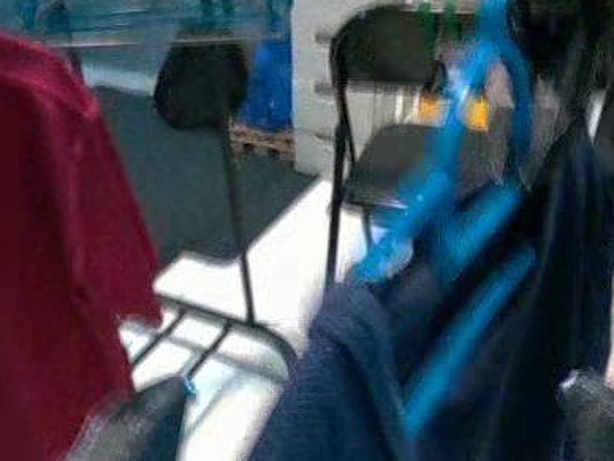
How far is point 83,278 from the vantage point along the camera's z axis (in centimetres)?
64.5

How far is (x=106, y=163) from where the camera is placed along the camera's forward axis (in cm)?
62.3

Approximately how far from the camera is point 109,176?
0.63 m

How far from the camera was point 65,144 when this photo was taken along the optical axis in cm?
59.9

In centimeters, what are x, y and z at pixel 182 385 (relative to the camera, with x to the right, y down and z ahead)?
(-2.0, 2.6, 10.4)

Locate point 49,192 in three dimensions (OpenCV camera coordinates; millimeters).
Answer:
(-238, -34, 602)

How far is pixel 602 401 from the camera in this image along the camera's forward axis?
97mm

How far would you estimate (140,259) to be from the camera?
2.206 ft

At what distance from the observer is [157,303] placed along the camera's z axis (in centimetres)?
70.0

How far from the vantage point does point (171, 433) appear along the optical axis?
9.4 centimetres

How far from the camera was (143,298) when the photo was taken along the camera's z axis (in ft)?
2.26
